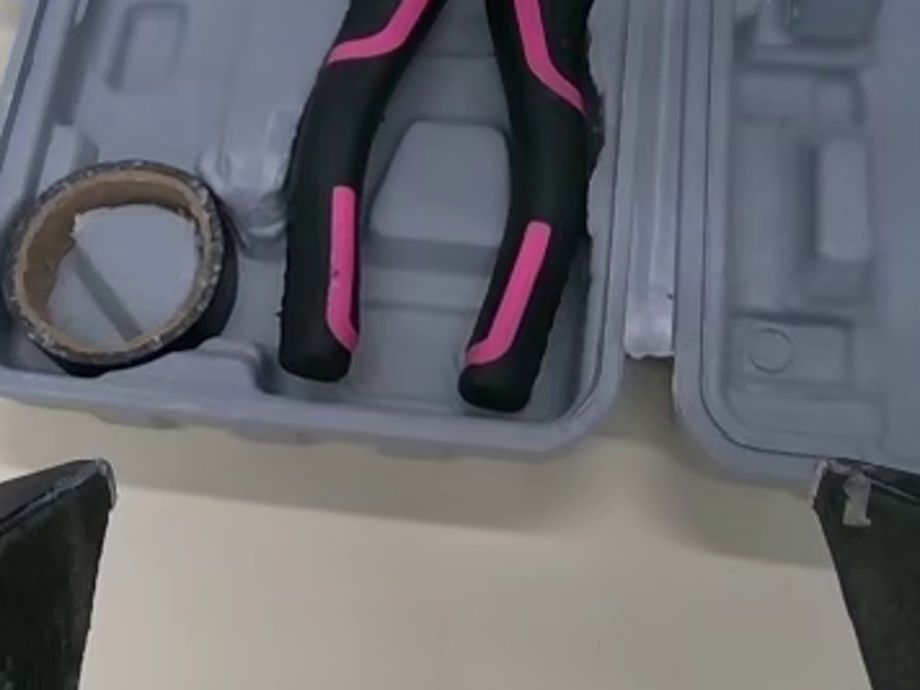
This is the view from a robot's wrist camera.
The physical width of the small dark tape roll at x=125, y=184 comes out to 1.7 in.
